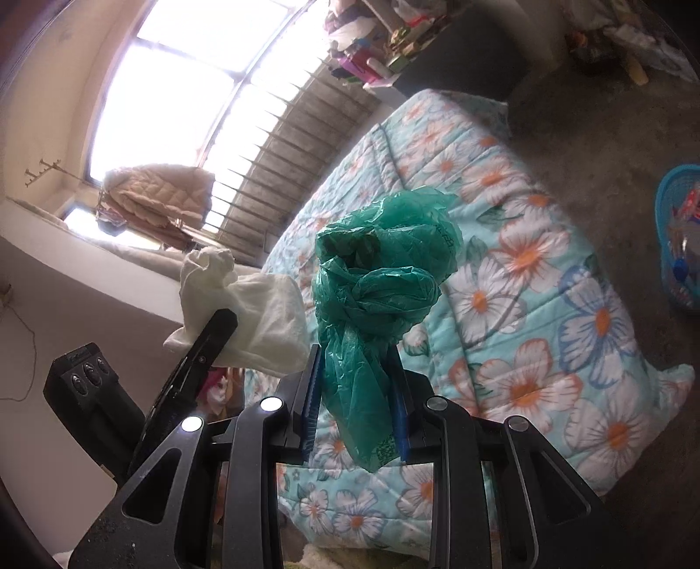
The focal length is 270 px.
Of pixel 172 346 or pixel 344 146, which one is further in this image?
pixel 344 146

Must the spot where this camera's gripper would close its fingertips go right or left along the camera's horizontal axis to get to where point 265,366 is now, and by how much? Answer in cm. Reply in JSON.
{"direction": "left", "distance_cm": 6.6}

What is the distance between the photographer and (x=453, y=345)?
0.638 ft

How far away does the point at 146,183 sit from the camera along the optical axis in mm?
1469

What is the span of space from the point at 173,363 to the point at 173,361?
12 mm

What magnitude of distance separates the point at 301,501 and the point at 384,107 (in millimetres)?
2265

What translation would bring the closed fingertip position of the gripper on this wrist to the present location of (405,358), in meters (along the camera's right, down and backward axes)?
(0.040, 0.024, -0.094)

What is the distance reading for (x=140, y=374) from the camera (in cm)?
116.9

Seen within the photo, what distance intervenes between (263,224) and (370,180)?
234.0 cm

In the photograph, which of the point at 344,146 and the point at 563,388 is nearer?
the point at 563,388

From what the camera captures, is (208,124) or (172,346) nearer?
(172,346)

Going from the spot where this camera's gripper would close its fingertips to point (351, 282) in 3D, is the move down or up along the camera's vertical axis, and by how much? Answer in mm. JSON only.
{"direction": "up", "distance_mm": 38}

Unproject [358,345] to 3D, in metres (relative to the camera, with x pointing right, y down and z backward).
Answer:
(0.000, 0.021, -0.095)

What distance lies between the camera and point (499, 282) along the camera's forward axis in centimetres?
18.4

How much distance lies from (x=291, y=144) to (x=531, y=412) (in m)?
2.376

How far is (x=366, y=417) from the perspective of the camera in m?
0.087

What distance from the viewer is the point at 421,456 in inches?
2.58

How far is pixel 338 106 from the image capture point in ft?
6.067

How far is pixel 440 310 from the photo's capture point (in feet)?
0.700

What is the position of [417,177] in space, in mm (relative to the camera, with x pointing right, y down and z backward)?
(74, -134, -305)

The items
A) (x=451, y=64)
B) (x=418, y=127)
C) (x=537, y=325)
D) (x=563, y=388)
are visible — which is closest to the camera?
(x=563, y=388)

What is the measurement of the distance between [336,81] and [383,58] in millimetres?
1264

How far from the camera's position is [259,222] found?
2.451 m

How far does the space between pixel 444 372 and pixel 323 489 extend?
19.5cm

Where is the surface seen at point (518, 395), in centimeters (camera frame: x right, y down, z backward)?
(10.6, 7.1, -14.4)

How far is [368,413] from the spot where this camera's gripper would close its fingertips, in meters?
0.042

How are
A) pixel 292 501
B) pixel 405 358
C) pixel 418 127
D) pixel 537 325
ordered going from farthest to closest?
1. pixel 418 127
2. pixel 292 501
3. pixel 405 358
4. pixel 537 325
